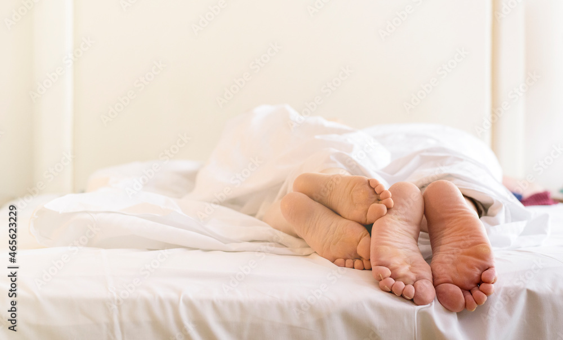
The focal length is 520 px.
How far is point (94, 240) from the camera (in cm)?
92.4
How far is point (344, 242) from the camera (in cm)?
84.1
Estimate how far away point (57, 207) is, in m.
0.928
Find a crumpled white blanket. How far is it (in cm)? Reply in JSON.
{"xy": [266, 180], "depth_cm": 113.6}
